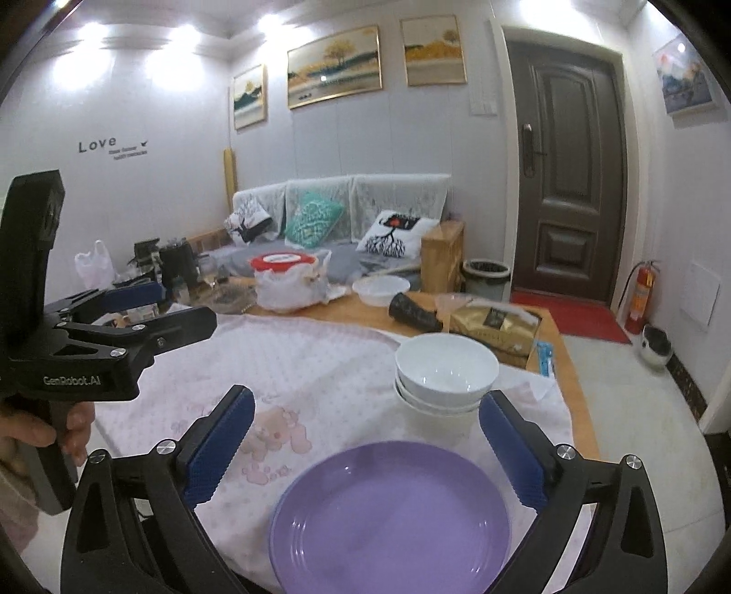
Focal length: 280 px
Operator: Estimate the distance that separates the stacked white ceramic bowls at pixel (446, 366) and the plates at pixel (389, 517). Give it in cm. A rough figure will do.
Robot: About 19 cm.
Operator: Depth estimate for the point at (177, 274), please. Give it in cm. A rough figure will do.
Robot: Roughly 77 cm from the viewpoint.
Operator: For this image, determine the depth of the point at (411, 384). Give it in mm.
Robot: That's 280 mm.
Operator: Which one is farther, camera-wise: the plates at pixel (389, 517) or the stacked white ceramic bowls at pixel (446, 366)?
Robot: The stacked white ceramic bowls is further away.
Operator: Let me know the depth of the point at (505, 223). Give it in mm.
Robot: Depth: 1570 mm.
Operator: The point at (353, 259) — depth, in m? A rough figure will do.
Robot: Roughly 1.46 m.
